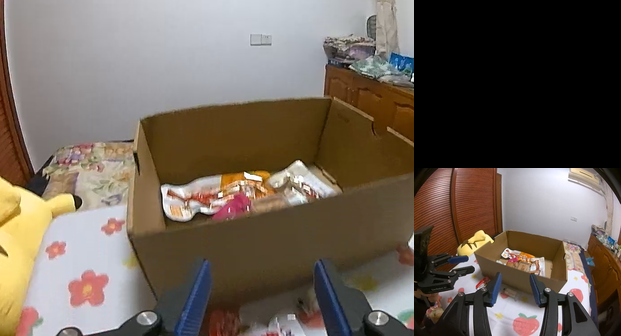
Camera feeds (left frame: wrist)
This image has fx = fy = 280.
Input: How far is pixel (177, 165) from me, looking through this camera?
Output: 0.412 m.
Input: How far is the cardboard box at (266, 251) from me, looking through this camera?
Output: 0.204 m.
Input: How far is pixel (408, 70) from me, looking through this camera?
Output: 1.461 m.
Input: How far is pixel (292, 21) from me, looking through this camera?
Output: 1.871 m.
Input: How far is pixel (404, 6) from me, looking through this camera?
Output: 1.429 m.
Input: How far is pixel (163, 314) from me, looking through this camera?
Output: 0.077 m.
